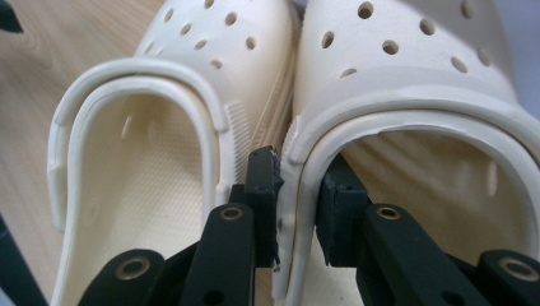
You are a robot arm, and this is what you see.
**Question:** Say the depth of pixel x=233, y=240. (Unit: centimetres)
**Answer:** 6.0 cm

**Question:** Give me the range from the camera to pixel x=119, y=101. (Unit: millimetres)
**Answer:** 118 mm

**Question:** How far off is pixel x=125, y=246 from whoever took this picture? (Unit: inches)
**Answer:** 7.2 in

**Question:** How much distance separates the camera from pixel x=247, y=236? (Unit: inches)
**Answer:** 2.4 in

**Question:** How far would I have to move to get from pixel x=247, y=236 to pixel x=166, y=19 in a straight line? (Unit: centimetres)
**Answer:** 15.5 cm

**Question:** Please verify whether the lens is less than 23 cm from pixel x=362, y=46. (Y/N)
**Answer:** Y

